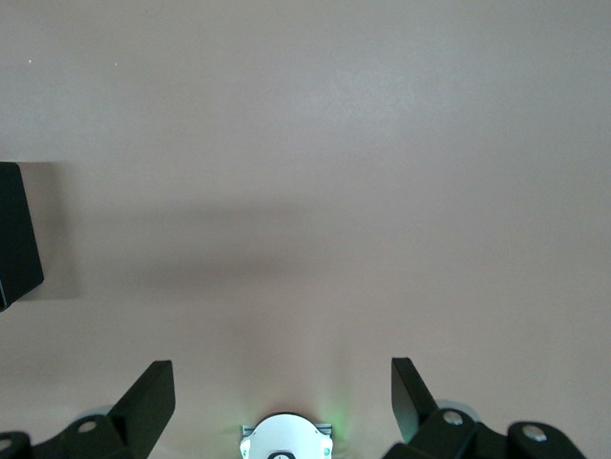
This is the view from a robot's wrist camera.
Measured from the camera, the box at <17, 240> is 61.5cm away.
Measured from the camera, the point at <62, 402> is 75.3cm away.
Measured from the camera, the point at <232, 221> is 66.2cm away.
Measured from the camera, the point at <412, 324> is 70.4cm away.
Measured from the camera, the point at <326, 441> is 74.1cm away.
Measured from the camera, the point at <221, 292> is 69.3cm away.
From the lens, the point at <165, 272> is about 68.6cm away.
